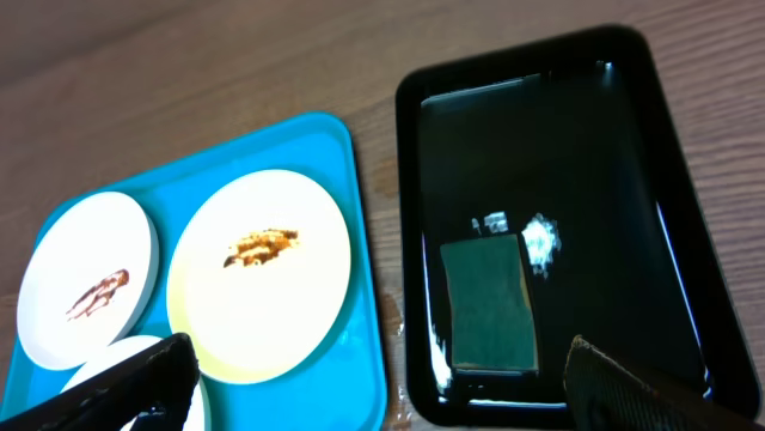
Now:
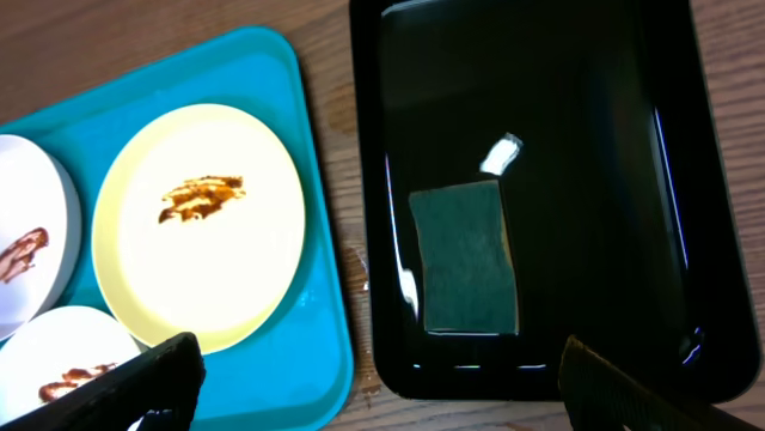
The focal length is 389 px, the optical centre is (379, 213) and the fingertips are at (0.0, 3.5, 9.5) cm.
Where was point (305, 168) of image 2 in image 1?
[353, 225]
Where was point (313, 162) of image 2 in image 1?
[360, 220]
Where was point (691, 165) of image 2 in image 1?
[684, 226]
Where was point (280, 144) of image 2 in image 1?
[333, 202]
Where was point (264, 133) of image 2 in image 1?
[320, 192]
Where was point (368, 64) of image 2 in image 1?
[409, 140]
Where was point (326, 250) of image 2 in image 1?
[367, 296]
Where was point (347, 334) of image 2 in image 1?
[382, 371]
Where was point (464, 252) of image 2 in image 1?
[487, 295]
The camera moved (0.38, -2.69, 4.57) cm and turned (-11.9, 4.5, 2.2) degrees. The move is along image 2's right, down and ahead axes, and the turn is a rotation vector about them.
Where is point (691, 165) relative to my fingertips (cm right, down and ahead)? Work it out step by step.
In image 1: (684, 226)
Lens distortion: small
Without the rotation = (684, 226) rotated by (11.9, -4.5, -2.2) degrees = (641, 135)
Disparity in x = 641 - 691 = -50 px
Pixels from centre = 641 - 379 = 262 px
Depth = (focal length × move right - pixels from centre × move ahead) / disparity = (389 × 0.38 - 262 × 4.57) / (-50) = (147.82 - 1197.34) / (-50) = -1049.52 / (-50) = 21.0 cm
Right of the camera ≈ 17.1 cm
Down from the camera ≈ -2.6 cm
From the fingertips = (right, down, depth) - fingertips = (17.1, -2.6, 21.0) - (0.0, 3.5, 9.5) = (17.1, -6.1, 11.5) cm
Is that point where the fingertips would close? no
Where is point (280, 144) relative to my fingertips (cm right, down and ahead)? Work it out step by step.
In image 1: (333, 202)
Lens distortion: small
Without the rotation = (333, 202) rotated by (11.9, -4.5, -2.2) degrees = (298, 121)
Disparity in y = 121 - 144 = -23 px
Pixels from centre = 121 - 213 = -92 px
Depth = (focal length × move down - pixels from centre × move ahead) / disparity = (389 × (-2.69) - (-92) × 4.57) / (-23) = (-1046.41 - (-420.44)) / (-23) = -625.97 / (-23) = 27.2 cm
Right of the camera = (x - centre x) × depth / focal length = (280 - 379) × 27.2 / 389 = -6.9 cm
Down from the camera = (y - centre y) × depth / focal length = (144 - 213) × 27.2 / 389 = -4.8 cm
From the fingertips = (right, down, depth) - fingertips = (-6.9, -4.8, 27.2) - (0.0, 3.5, 9.5) = (-6.9, -8.3, 17.7) cm
Is that point where the fingertips would close? no
